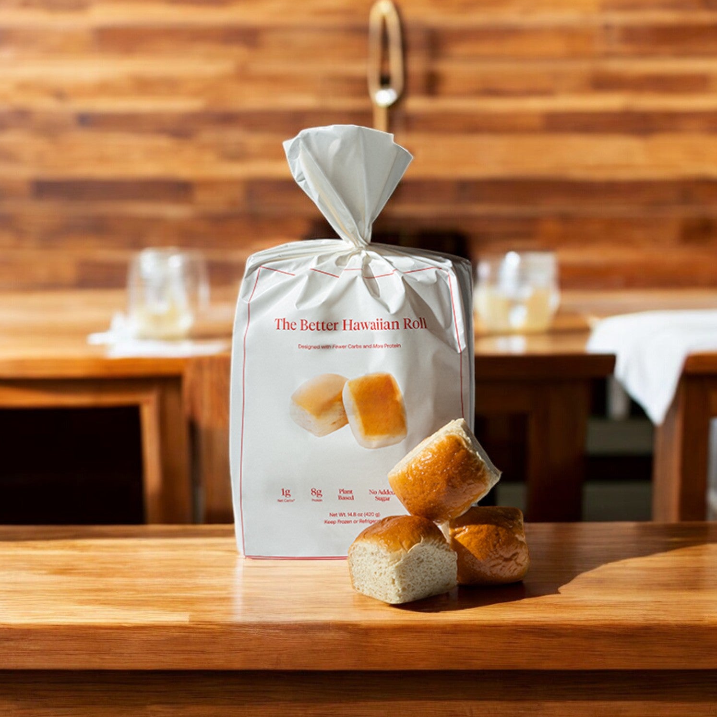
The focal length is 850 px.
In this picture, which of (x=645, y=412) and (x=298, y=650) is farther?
(x=645, y=412)

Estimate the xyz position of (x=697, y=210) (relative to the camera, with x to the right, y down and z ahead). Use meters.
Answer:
(1.02, -0.45, 2.58)

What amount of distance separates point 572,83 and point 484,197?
413 millimetres

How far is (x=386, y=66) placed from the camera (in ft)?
7.95

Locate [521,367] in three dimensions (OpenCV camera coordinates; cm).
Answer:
(24, 1, 127)

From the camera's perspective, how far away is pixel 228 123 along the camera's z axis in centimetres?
252

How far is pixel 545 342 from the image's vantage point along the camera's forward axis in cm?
138

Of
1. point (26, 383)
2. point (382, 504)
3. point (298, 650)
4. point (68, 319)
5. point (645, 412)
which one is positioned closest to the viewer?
point (298, 650)

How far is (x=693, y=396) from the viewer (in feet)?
4.15

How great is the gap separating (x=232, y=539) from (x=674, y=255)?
213cm

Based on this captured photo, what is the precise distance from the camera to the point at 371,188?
0.73 meters

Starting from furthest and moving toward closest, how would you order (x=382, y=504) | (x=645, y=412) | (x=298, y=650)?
(x=645, y=412) > (x=382, y=504) > (x=298, y=650)

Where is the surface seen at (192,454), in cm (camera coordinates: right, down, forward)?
(-25, 14, 128)

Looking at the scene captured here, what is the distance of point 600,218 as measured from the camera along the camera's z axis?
257cm

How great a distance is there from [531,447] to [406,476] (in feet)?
2.07

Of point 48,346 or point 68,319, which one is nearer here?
point 48,346

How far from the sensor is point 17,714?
2.13 ft

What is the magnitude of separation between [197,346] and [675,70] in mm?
1853

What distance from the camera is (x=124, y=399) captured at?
1.30m

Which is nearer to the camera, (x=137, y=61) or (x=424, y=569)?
(x=424, y=569)

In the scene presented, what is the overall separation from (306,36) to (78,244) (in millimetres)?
918

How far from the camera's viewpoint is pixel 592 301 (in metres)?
2.50

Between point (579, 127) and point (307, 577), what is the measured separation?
212cm
